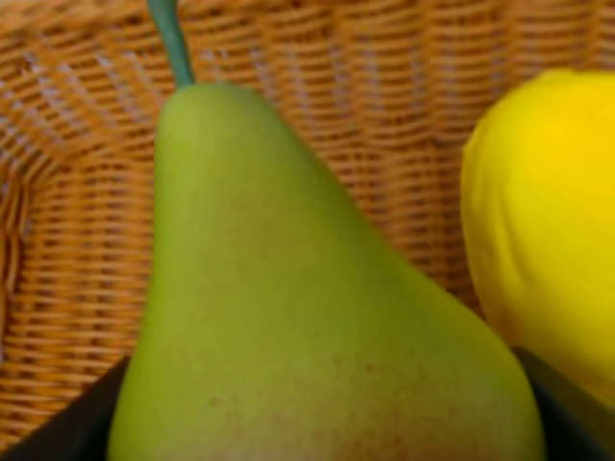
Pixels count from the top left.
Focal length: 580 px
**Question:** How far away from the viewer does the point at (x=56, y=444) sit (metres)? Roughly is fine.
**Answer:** 0.10 m.

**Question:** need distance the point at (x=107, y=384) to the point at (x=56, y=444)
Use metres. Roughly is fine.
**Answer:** 0.02 m.

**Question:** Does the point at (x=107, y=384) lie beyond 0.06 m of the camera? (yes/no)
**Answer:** Yes.

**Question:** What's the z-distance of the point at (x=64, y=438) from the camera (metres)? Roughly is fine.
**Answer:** 0.10 m.

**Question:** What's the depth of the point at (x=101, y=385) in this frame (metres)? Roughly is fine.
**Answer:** 0.11 m.

